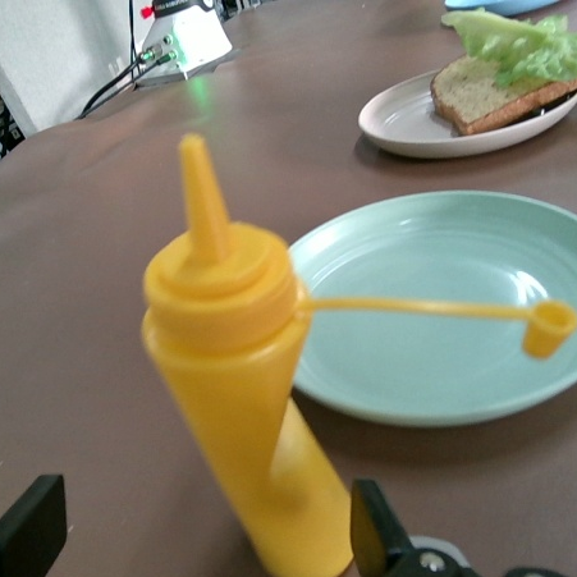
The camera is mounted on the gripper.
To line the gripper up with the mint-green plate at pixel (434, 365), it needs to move 0.110 m to the right.
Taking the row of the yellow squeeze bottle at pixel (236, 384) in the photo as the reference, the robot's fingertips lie below it.
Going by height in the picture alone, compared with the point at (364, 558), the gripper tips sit higher.
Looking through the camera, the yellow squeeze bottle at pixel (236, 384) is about 0.111 m away.
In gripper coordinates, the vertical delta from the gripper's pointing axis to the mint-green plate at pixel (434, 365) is 0.019 m up.
